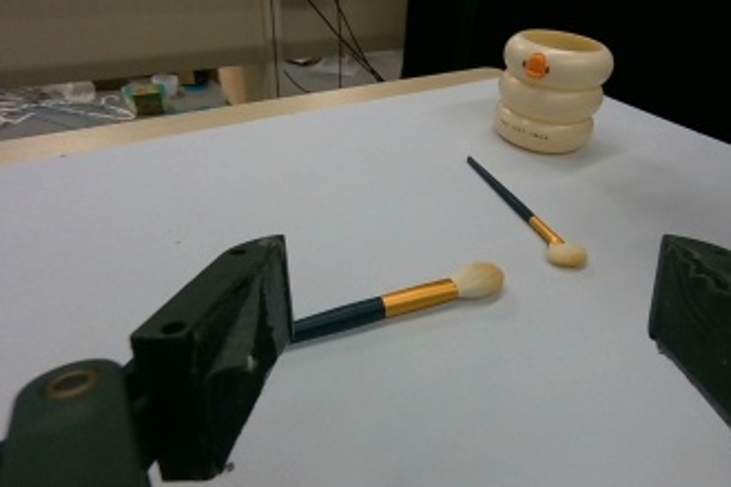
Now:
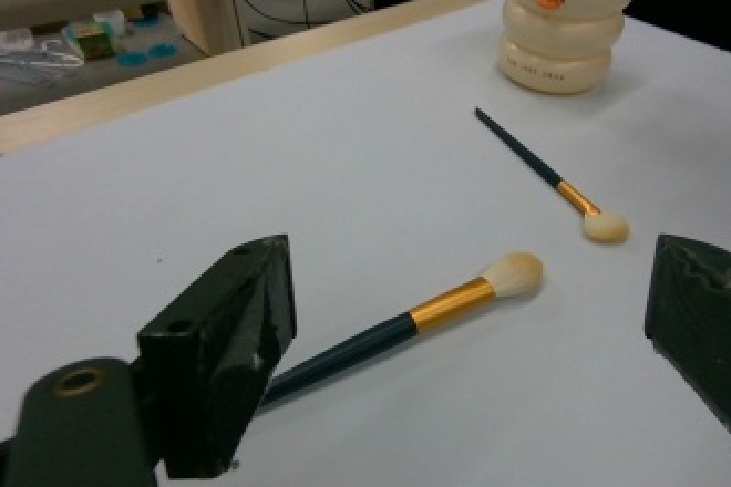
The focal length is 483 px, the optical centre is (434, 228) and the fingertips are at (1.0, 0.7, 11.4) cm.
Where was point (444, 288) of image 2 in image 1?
[413, 283]
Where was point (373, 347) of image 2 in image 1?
[344, 320]
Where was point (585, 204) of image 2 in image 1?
[552, 236]
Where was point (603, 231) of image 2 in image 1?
[565, 257]
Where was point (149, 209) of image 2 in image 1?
[175, 204]
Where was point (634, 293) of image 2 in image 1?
[589, 308]
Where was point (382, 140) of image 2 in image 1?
[382, 173]
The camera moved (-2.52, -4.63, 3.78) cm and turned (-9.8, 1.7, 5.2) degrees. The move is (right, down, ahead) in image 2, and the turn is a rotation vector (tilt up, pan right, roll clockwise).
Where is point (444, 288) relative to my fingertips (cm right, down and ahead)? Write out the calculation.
Same point in image 1: (413, 283)
Lens distortion: small
Corrected for the turn = (413, 283) rotated by (9.8, -1.7, -5.2) degrees = (400, 203)
Shift in y = 203 - 288 = -85 px
Pixels from centre = 203 - 228 = -25 px
Depth = (focal length · move down - pixels from centre · move ahead) / shift = (483 · (-4.63) - (-25) · 3.78) / (-85) = (-2236.29 - (-94.5)) / (-85) = -2141.79 / (-85) = 25.2 cm
Right of the camera = (x - centre x) · depth / focal length = (444 - 434) · 25.2 / 483 = 0.5 cm
Down from the camera = (y - centre y) · depth / focal length = (288 - 228) · 25.2 / 483 = 3.1 cm
From the fingertips = (right, down, depth) - fingertips = (0.5, 3.1, 25.2) - (1.0, 0.7, 11.4) = (-0.5, 2.4, 13.8) cm
Would closing now pinch that exact spot? no
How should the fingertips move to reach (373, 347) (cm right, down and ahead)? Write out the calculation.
Same point in image 1: (344, 320)
Lens distortion: small
Corrected for the turn = (344, 320) rotated by (9.8, -1.7, -5.2) degrees = (336, 245)
Shift in y = 245 - 347 = -102 px
Pixels from centre = 245 - 228 = 17 px
Depth = (focal length · move down - pixels from centre · move ahead) / shift = (483 · (-4.63) - 17 · 3.78) / (-102) = (-2236.29 - 64.26) / (-102) = -2300.55 / (-102) = 22.6 cm
Right of the camera = (x - centre x) · depth / focal length = (373 - 434) · 22.6 / 483 = -2.9 cm
Down from the camera = (y - centre y) · depth / focal length = (347 - 228) · 22.6 / 483 = 5.6 cm
From the fingertips = (right, down, depth) - fingertips = (-2.9, 5.6, 22.6) - (1.0, 0.7, 11.4) = (-3.9, 4.9, 11.2) cm
Would closing now pinch that exact spot? no
